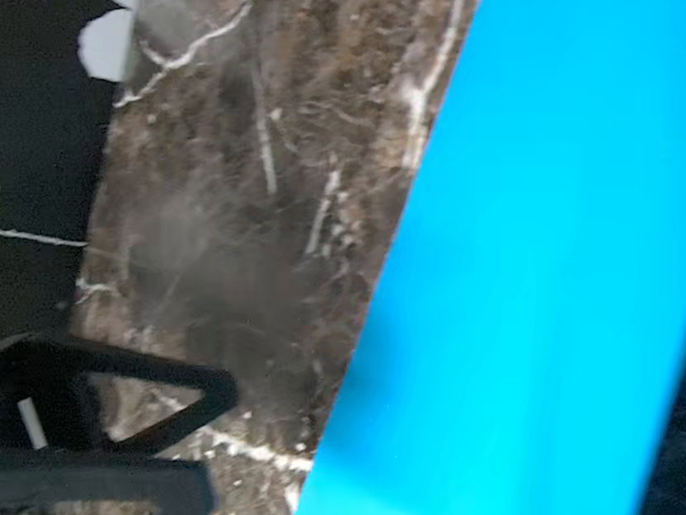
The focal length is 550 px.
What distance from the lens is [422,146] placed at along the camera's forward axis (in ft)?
0.713

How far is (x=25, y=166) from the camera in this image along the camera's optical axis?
2.084ft

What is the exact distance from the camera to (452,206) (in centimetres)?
19.4

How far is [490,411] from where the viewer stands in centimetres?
15.6

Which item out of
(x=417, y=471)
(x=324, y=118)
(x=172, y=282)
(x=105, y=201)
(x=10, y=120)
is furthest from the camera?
(x=10, y=120)

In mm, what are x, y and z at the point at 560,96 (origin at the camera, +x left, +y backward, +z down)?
(-64, -162, -44)

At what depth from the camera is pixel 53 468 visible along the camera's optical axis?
153 millimetres

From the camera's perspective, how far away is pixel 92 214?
600mm

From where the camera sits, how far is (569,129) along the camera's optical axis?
6.10 inches

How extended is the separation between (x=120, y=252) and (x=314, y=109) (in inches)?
10.84

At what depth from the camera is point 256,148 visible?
0.338 m

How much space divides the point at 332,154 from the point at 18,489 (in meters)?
0.168

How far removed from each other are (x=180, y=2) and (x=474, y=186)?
37.5cm

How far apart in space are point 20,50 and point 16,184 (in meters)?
0.109

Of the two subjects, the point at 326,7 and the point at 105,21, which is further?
the point at 105,21

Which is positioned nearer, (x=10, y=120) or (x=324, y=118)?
(x=324, y=118)

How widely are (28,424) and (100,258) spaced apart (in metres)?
0.320

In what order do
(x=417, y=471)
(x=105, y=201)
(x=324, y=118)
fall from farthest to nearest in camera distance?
1. (x=105, y=201)
2. (x=324, y=118)
3. (x=417, y=471)

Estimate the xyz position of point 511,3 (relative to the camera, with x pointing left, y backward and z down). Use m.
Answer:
(-0.058, -0.192, -0.078)

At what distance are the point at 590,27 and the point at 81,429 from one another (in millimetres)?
227

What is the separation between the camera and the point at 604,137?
0.470 ft

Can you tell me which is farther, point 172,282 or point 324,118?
point 172,282

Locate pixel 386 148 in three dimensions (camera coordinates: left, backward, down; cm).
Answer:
(-2.0, -23.7, -4.0)
